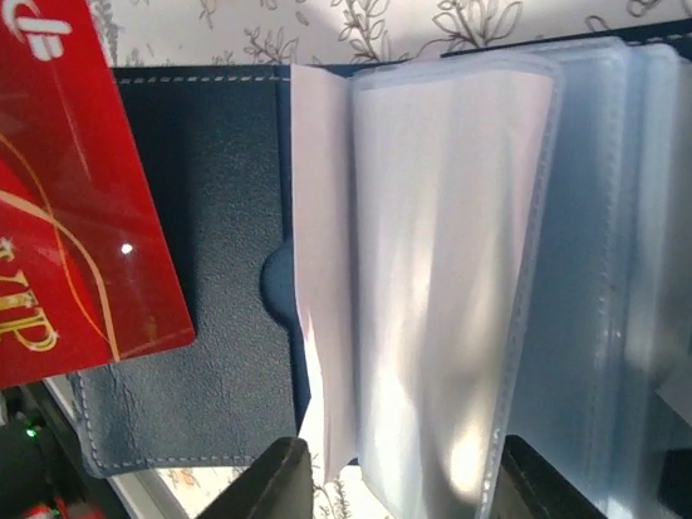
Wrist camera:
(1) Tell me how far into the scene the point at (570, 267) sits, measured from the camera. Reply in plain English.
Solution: Along the camera's viewing axis, the point at (570, 267) is 0.086 m out.
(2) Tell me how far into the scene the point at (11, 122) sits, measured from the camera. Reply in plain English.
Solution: Along the camera's viewing axis, the point at (11, 122) is 0.106 m out.
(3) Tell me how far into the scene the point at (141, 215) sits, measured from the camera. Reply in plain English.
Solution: Along the camera's viewing axis, the point at (141, 215) is 0.120 m out.
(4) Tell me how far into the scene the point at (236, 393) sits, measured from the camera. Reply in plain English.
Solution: Along the camera's viewing axis, the point at (236, 393) is 0.142 m out.
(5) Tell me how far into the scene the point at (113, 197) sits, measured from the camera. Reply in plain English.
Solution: Along the camera's viewing axis, the point at (113, 197) is 0.117 m out.
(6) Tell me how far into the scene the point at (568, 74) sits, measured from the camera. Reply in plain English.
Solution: Along the camera's viewing axis, the point at (568, 74) is 0.080 m out.
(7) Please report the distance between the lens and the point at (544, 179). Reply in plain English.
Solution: From where the picture was taken, the point at (544, 179) is about 0.078 m away.
